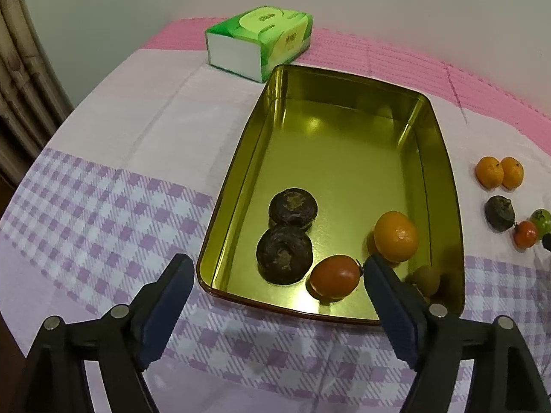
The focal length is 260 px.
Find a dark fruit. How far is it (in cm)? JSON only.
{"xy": [284, 248], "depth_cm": 17.6}
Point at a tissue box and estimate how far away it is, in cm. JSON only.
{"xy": [249, 44], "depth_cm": 28.4}
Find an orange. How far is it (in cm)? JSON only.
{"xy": [395, 237], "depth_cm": 18.0}
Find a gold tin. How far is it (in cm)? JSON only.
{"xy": [362, 142], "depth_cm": 26.7}
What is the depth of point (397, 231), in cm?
18.1
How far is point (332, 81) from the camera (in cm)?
26.9
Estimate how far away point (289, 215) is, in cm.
19.4
